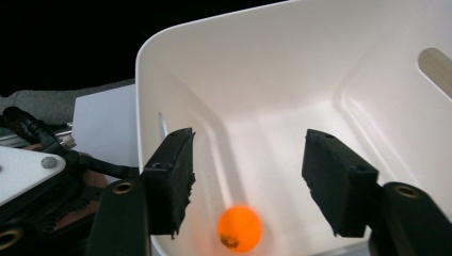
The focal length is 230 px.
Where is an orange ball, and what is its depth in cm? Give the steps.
Pixel: (239, 227)
Edge pixels: (218, 229), (262, 229)
Size in pixels = 262 - 218 = 44 px
Physical size: about 4.5 cm
Depth = focal length * physical size / size in pixels = 230 * 4.5 / 44 = 23.5 cm
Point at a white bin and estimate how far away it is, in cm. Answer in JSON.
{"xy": [299, 80], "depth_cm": 28.1}
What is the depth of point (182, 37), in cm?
20.0
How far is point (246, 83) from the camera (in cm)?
26.5
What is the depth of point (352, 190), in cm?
7.0
